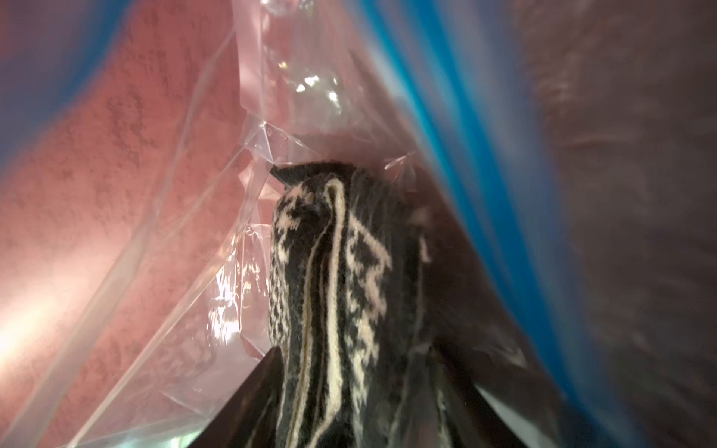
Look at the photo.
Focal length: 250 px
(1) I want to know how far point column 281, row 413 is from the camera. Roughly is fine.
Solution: Looks like 8 centimetres.
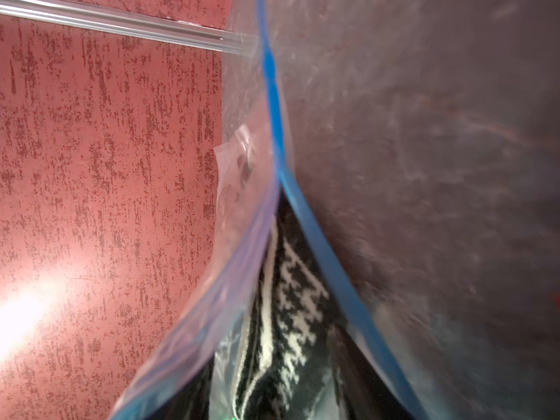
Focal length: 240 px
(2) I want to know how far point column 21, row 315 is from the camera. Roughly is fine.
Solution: Looks like 58 centimetres.
